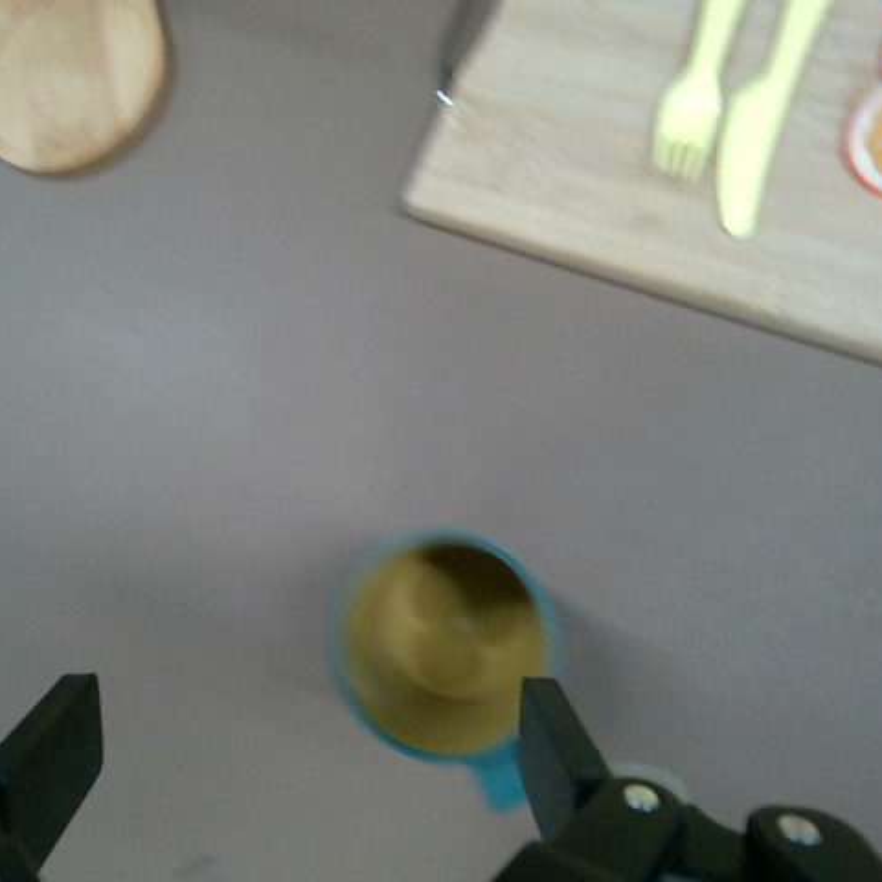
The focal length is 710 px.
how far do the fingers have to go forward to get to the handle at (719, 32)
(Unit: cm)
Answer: 20.9 cm forward.
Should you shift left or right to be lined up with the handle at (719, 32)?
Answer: Hmm, right.
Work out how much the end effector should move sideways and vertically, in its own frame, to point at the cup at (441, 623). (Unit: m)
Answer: Move the gripper 0.053 m right and 0.040 m down.
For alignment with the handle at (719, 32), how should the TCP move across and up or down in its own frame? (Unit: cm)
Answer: You'd move 19.1 cm right and 25.2 cm up.
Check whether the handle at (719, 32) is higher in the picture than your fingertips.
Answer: Yes.
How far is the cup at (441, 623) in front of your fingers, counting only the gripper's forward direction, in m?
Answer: Around 0.183 m to go.
